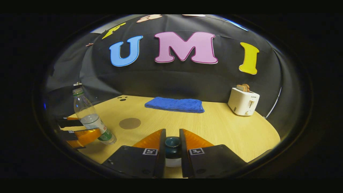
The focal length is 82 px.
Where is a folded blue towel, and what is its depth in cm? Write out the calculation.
Position in the image: (174, 104)
Opposite edges: (146, 102), (202, 106)
Span in pixels = √((202 - 146)² + (106 - 102)²) = 56 px
True span ≈ 33.5 cm
Depth = focal length · true span / span in pixels = 82 · 33.5 / 56 = 49.1 cm
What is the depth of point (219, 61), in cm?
34.7
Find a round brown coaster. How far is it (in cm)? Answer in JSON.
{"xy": [130, 123], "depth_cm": 31.3}
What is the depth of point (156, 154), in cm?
6.0
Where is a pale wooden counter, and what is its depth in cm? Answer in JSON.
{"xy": [227, 128], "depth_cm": 26.4}
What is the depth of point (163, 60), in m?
0.421
